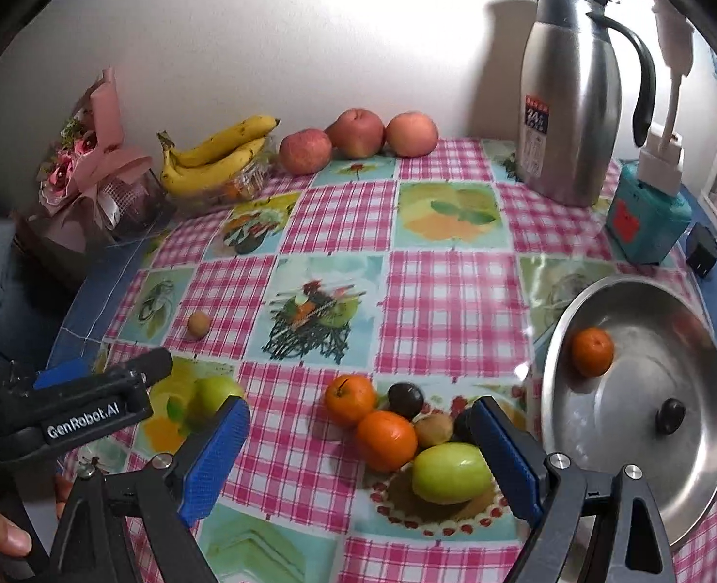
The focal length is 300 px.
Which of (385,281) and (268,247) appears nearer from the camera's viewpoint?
(385,281)

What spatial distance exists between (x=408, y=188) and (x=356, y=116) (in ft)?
0.49

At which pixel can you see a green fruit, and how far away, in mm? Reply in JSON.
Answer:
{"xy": [451, 472], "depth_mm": 137}

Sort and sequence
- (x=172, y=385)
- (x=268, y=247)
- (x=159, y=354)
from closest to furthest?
(x=159, y=354)
(x=172, y=385)
(x=268, y=247)

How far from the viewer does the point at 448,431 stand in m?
0.17

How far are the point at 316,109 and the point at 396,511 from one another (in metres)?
0.51

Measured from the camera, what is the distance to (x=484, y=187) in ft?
1.05

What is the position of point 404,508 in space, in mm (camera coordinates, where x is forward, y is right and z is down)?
(156, 31, 141)

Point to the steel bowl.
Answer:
[699,479]

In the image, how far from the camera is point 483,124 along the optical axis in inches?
15.03

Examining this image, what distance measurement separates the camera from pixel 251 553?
145 mm

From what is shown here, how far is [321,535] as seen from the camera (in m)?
0.15

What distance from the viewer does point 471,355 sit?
21.0 cm

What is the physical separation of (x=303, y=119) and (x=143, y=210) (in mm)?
370

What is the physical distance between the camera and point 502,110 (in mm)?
355

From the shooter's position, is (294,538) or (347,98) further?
(347,98)

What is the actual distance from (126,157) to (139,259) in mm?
183

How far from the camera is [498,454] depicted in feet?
0.25

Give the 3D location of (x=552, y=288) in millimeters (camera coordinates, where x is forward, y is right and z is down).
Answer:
(226, 173, -6)
